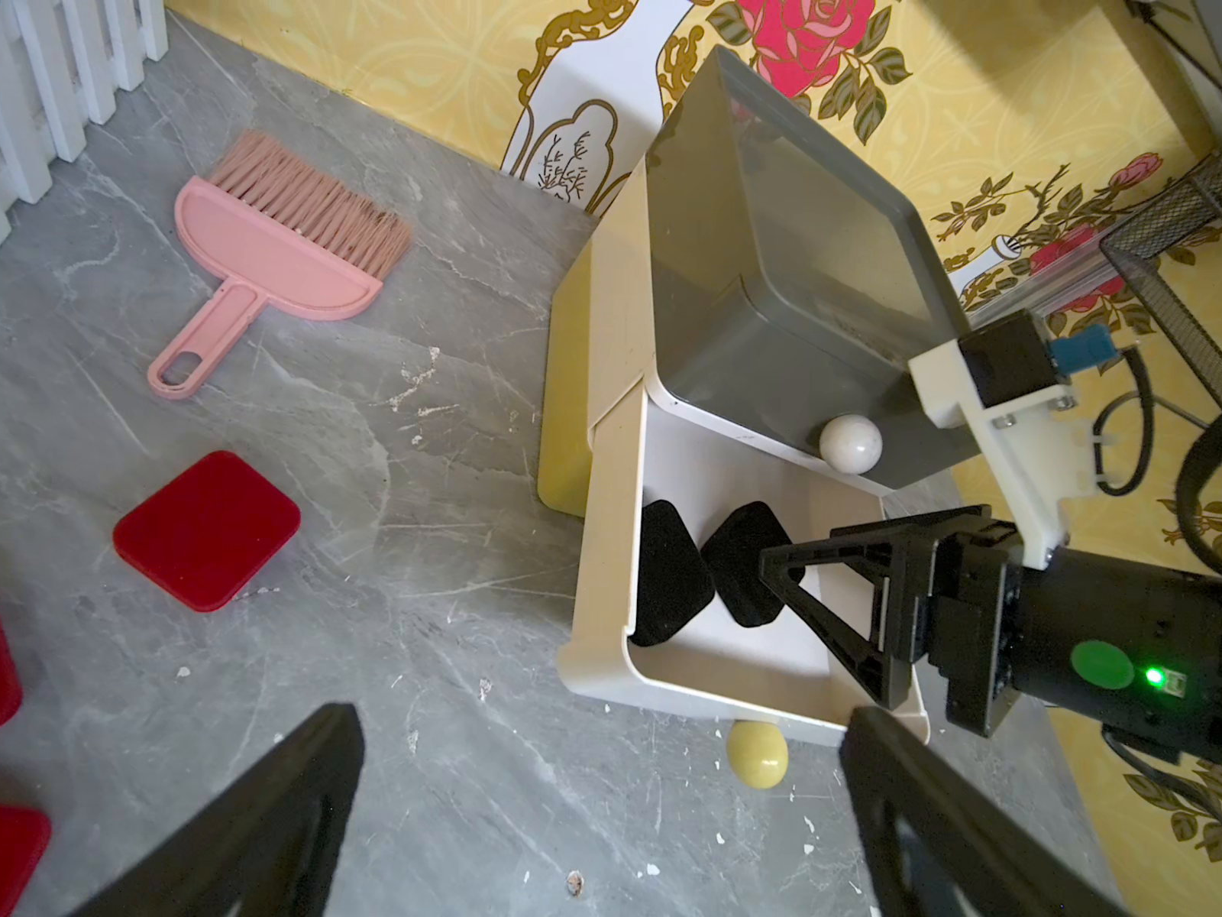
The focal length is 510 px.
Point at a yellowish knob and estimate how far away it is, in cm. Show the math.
Location: (754, 743)
Edges: (728, 755), (787, 755)
Size in pixels = 787 − 728 = 59 px
True size ≈ 2.8 cm
Depth = focal length × true size / size in pixels = 510 × 2.8 / 59 = 24.2 cm
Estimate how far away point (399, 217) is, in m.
0.40
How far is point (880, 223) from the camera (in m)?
0.33
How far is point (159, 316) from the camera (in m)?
0.28
